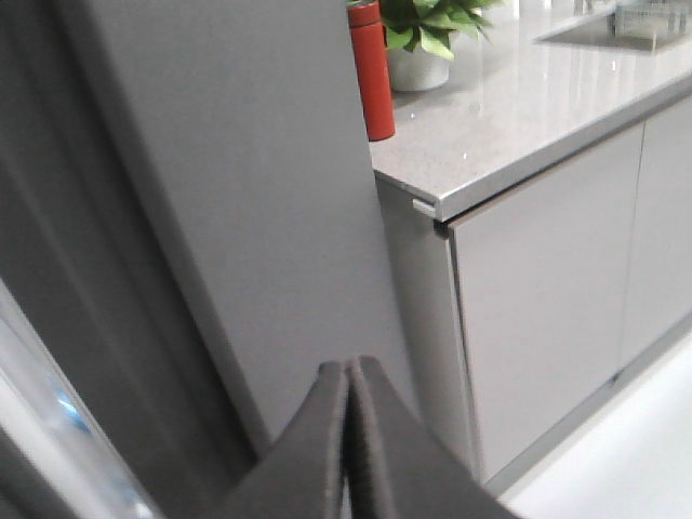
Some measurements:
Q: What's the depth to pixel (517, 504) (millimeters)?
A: It's 1281 millimeters away.
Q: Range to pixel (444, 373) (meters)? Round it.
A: It's about 1.04 meters away.
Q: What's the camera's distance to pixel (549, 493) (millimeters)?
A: I'd say 1283 millimeters.
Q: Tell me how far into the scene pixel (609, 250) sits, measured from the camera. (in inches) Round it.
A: 43 inches.
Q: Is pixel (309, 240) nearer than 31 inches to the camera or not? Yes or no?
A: Yes
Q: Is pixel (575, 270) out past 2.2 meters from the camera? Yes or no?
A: No
